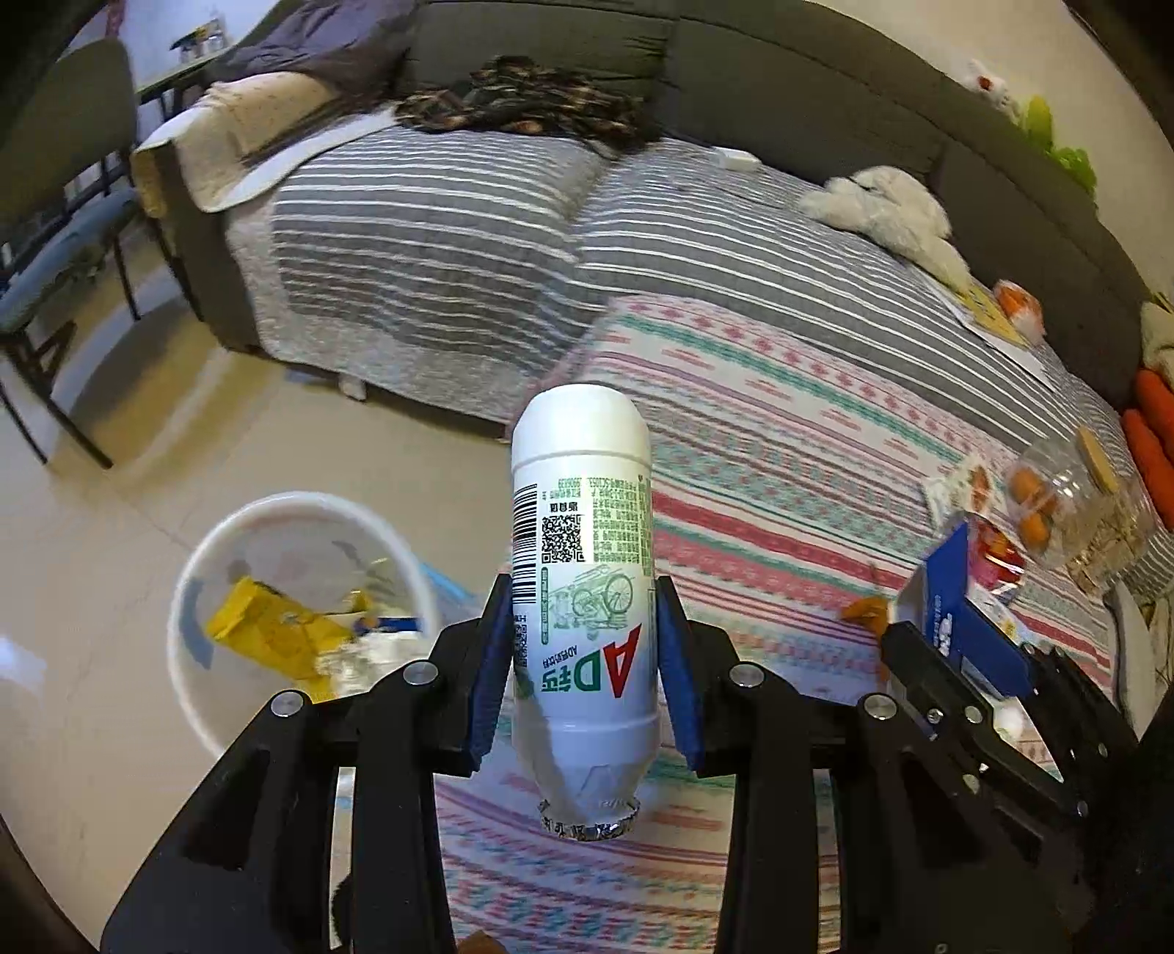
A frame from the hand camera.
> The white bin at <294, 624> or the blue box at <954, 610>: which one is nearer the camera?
The blue box
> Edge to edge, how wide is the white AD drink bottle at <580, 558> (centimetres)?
3.4 cm
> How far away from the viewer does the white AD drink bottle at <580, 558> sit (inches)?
3.9 in
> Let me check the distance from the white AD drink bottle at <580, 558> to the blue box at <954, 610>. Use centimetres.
14.1 cm
